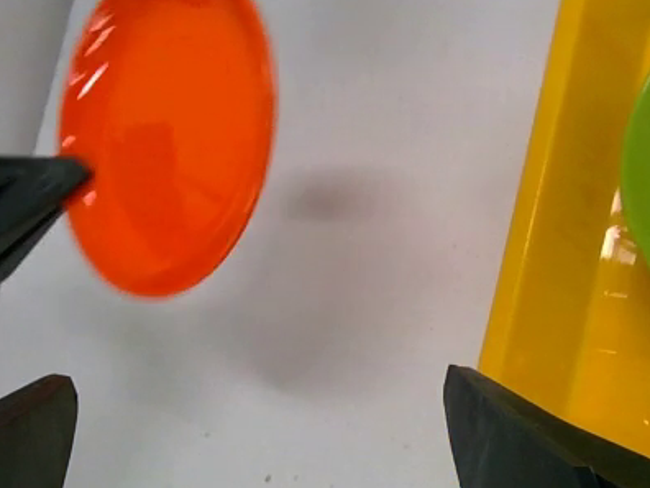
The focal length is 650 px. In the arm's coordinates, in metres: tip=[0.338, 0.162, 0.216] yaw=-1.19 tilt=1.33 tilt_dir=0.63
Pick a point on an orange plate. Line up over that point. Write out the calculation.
Orange plate: at (168, 112)
Going straight down, the gripper lands at: (587, 453)
Gap right in the picture: about -0.096 m
Gap up in the picture: about 0.143 m
Picture right, in the arm's axes = (cos(yaw), sin(yaw)) = (cos(-1.19), sin(-1.19)) = (0.372, -0.928)
Picture up, in the arm's axes = (-sin(yaw), cos(yaw)) = (0.928, 0.372)
Move = gap right * picture right + gap up * picture up = -0.096 * (0.372, -0.928) + 0.143 * (0.928, 0.372) = (0.097, 0.142) m
New position = tip + move = (0.338, 0.162) + (0.097, 0.142) = (0.435, 0.304) m
Length of the move = sqrt(0.097^2 + 0.142^2) = 0.172 m
Lined up before moving (within 0.02 m)? 0.172 >= 0.02, so no
